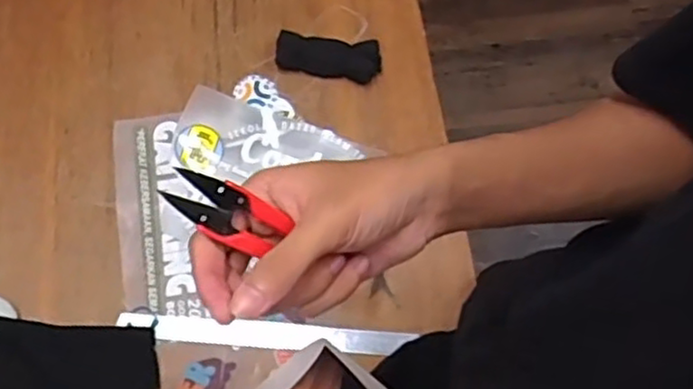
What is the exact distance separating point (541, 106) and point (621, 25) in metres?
0.332

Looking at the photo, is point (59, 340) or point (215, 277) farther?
point (59, 340)

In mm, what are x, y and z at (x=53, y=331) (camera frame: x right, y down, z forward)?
(-321, 150, 757)

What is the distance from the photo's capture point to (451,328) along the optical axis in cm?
77.9

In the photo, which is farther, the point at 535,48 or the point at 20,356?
the point at 535,48

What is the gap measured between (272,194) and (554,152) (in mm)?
175

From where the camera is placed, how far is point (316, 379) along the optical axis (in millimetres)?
296

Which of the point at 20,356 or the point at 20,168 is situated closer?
the point at 20,356

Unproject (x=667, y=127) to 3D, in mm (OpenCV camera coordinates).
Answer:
(201, -42, 433)

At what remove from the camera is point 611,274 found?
0.404m

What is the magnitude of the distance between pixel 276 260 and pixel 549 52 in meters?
1.641

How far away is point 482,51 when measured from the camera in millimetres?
1810

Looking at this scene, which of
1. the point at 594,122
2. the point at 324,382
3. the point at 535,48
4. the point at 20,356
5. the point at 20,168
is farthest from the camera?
the point at 535,48

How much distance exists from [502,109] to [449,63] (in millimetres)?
180

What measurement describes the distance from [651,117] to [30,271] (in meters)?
0.667

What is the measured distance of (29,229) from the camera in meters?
0.806

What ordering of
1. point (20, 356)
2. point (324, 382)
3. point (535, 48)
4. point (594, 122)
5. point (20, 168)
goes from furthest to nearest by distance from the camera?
1. point (535, 48)
2. point (20, 168)
3. point (20, 356)
4. point (594, 122)
5. point (324, 382)

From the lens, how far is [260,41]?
889 mm

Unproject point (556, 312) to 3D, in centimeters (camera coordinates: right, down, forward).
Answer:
(13.3, 7.4, 43.6)

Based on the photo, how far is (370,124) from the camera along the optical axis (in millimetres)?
868

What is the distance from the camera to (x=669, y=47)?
0.381 m

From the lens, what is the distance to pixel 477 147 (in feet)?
1.292

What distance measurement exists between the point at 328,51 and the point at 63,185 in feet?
1.186
